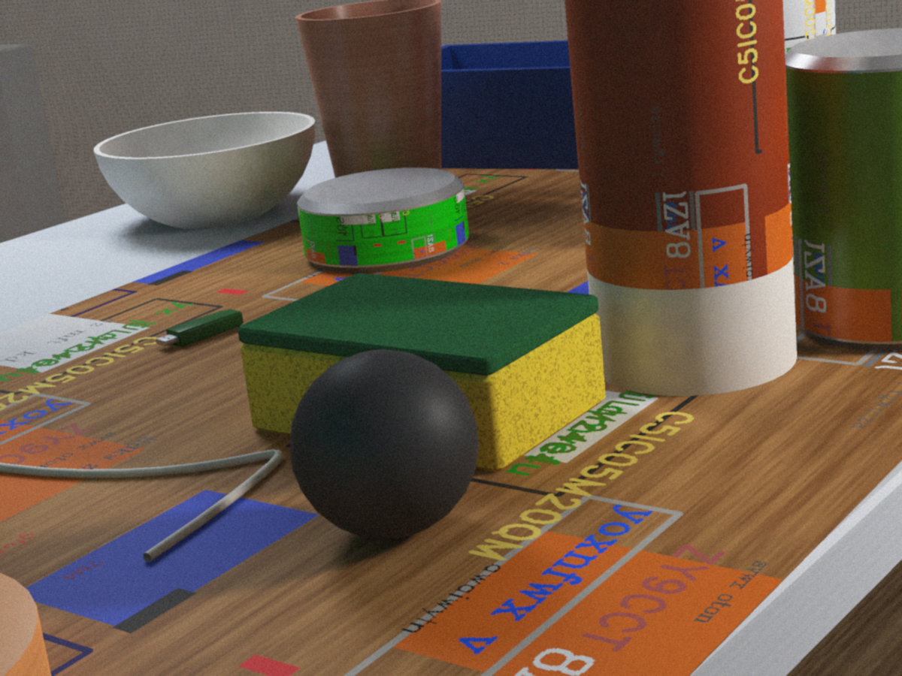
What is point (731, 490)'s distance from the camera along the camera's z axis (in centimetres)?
47.8

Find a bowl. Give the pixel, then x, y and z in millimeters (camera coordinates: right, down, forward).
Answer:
(211,175), at (-131, -89, 851)

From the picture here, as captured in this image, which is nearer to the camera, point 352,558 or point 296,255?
point 352,558

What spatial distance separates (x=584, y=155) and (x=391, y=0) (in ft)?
1.230

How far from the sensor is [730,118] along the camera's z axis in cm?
52.8

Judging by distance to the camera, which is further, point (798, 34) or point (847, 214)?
point (798, 34)

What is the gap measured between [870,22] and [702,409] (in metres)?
2.835

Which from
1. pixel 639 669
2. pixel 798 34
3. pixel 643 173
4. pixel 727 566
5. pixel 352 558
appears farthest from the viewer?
pixel 798 34

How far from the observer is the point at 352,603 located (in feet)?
1.422

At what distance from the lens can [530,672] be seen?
15.28 inches

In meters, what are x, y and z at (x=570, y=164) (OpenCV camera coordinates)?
(0.072, -0.105, 0.939)

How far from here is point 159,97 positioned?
381.6 cm

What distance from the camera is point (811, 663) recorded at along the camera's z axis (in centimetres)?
213.8

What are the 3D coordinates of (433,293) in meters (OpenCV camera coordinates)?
(-0.007, -0.017, 0.574)

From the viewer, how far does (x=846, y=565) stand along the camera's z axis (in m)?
0.450

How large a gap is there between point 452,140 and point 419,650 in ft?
1.980

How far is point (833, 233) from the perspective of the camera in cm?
57.2

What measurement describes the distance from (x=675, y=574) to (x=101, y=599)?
165 mm
